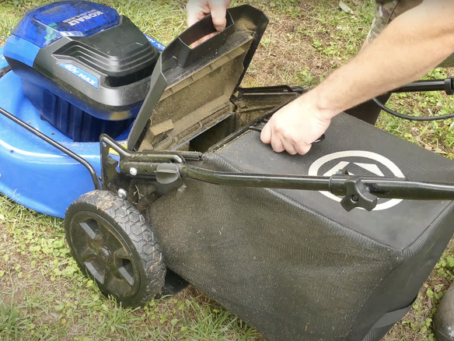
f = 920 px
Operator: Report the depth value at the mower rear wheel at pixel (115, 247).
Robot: 185.7 centimeters from the camera.
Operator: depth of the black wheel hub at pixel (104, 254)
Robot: The camera is 188.7 centimeters from the black wheel hub at pixel (104, 254).
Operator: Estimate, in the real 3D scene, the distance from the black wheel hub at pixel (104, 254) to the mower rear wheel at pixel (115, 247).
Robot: Straight line: 4.4 centimeters.
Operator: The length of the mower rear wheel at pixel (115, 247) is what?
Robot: Best guess, 24.7 centimeters.
